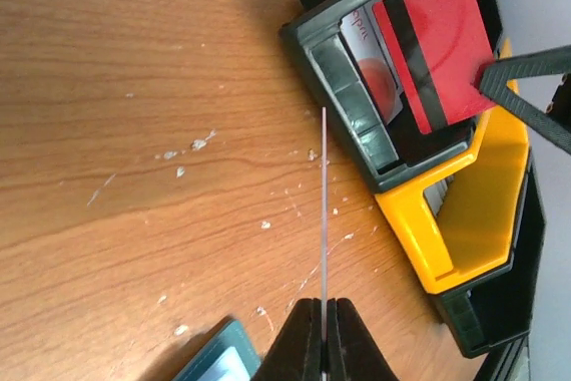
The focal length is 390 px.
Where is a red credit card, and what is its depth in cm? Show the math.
Pixel: (432, 27)
Edge pixels: (395, 66), (485, 31)
Apparent size = √((485 - 395)² + (66 - 31)²) = 97 px
Actual size ≈ 5.4 cm
Depth = focal length × actual size / apparent size = 390 × 5.4 / 97 = 21.7 cm
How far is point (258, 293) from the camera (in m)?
0.212
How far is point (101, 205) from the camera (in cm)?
15.0
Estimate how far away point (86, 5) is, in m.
0.147
